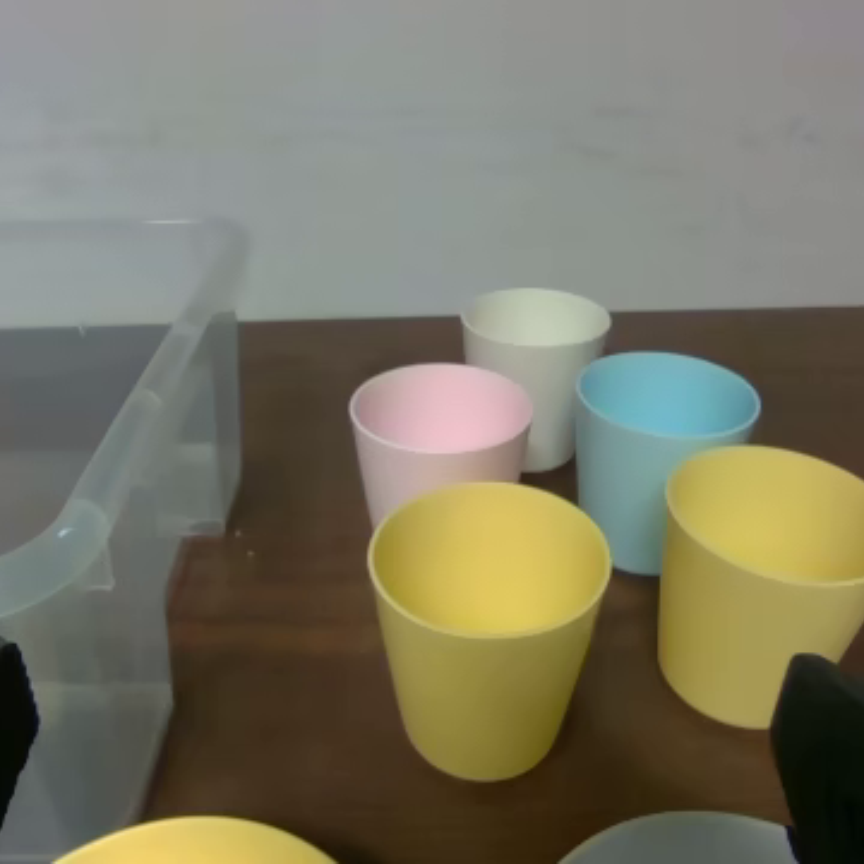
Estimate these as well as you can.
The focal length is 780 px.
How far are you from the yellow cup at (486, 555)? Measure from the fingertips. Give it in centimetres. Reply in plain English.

The yellow cup at (486, 555) lies roughly 19.1 centimetres from the fingertips.

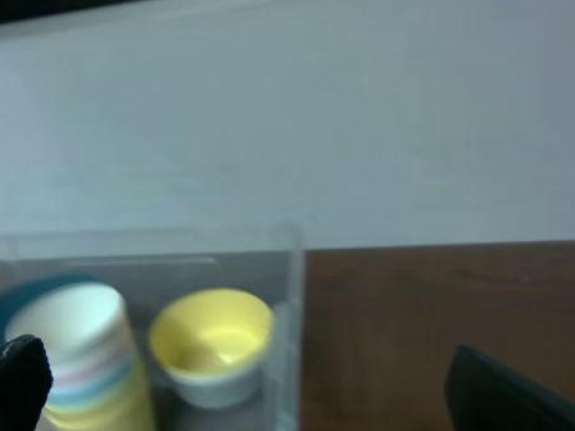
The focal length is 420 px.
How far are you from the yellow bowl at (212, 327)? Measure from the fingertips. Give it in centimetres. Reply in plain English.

The yellow bowl at (212, 327) lies roughly 35.0 centimetres from the fingertips.

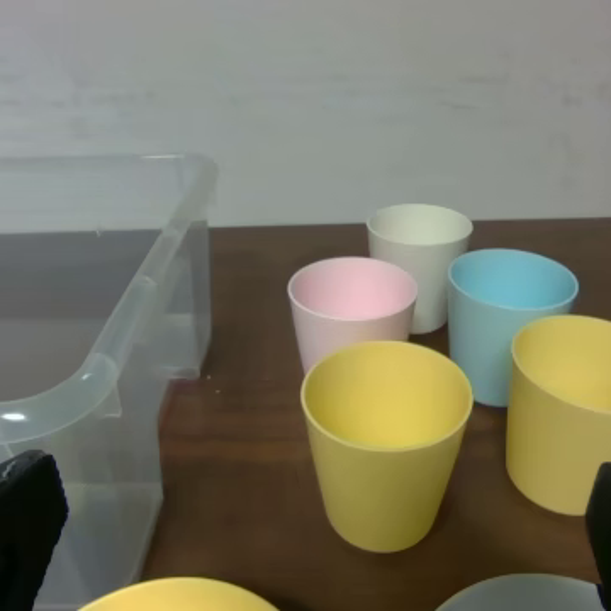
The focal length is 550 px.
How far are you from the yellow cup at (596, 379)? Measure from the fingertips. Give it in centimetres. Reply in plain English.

The yellow cup at (596, 379) lies roughly 25.1 centimetres from the fingertips.

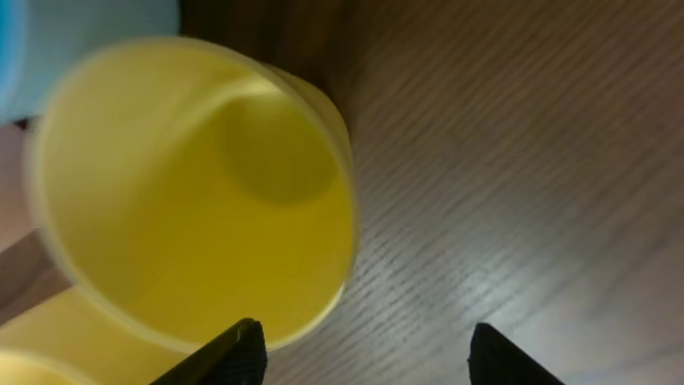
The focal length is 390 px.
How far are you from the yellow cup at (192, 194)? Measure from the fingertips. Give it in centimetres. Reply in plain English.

The yellow cup at (192, 194) lies roughly 8.8 centimetres from the fingertips.

